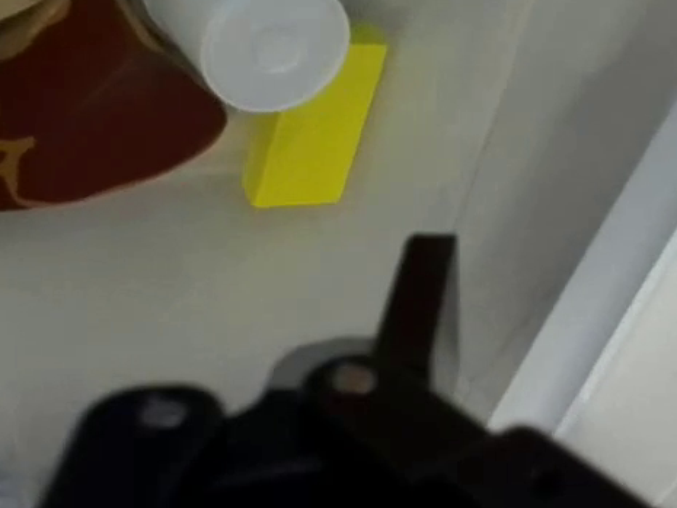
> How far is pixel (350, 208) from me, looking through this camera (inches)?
Approximately 14.7 inches.
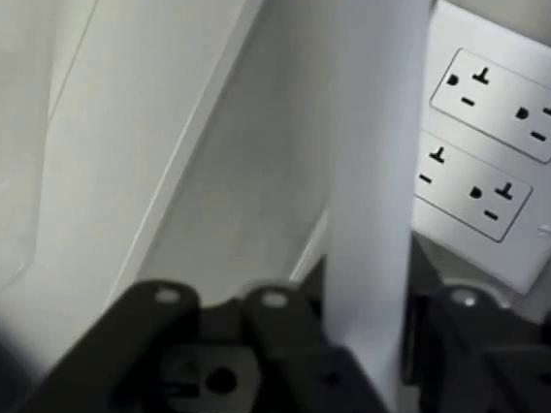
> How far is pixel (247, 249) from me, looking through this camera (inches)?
Approximately 18.0 inches.
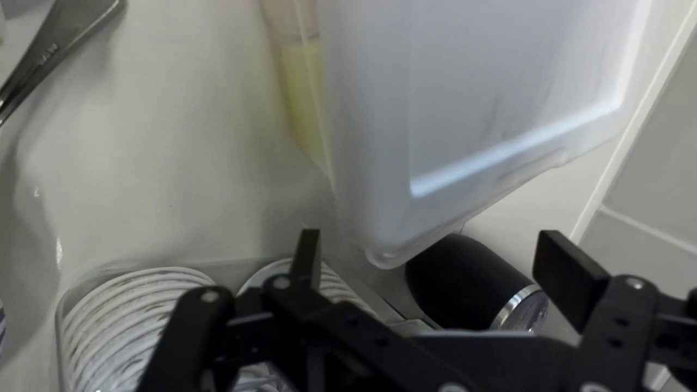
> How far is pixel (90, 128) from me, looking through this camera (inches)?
Approximately 7.6 inches.
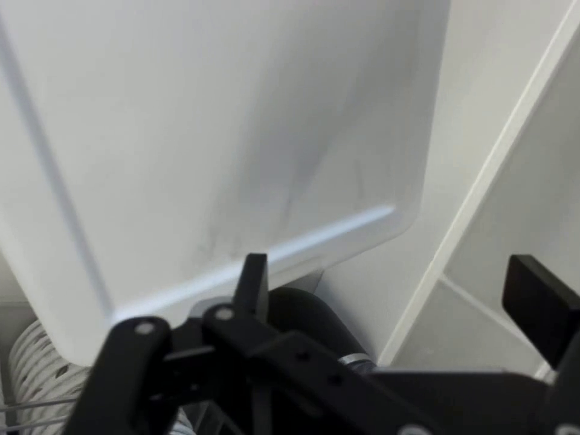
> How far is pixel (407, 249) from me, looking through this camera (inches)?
Approximately 15.0 inches.
